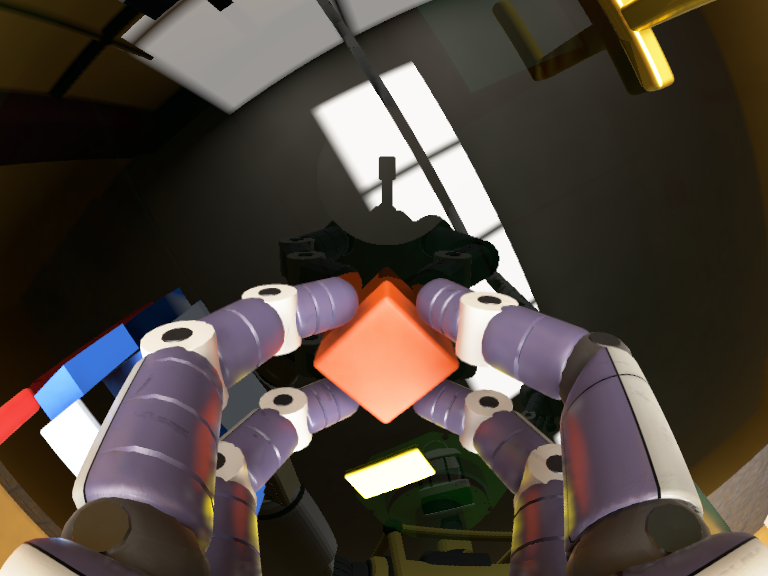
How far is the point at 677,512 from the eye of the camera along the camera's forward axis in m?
0.040

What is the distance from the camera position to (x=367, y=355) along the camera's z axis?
178mm

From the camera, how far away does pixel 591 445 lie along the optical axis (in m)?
0.068

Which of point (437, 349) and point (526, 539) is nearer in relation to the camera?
point (526, 539)

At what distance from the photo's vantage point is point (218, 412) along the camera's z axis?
94mm

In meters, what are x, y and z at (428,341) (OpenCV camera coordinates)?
(0.022, 0.026, 0.176)

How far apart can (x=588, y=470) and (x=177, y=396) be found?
3.85 inches

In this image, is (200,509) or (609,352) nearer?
(200,509)

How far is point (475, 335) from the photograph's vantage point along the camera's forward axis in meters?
0.146

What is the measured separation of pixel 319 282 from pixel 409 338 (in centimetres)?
5.2

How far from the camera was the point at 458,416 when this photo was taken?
0.178m

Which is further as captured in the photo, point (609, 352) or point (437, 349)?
point (437, 349)

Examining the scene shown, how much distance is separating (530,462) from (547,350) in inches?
2.08

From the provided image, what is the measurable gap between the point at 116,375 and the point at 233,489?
167 millimetres

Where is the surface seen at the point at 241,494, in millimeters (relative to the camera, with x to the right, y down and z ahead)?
(-55, 80, 118)

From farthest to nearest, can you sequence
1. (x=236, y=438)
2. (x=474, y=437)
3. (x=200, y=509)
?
(x=474, y=437) → (x=236, y=438) → (x=200, y=509)

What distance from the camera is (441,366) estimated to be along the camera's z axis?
7.08 inches

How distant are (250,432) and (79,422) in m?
0.103

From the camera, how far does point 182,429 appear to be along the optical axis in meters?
0.070

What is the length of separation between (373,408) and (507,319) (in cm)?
9.2

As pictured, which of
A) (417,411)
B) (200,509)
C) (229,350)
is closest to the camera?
(200,509)

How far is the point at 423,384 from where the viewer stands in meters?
0.183

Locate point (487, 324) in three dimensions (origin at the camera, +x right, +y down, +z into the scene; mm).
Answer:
(41, 15, 141)
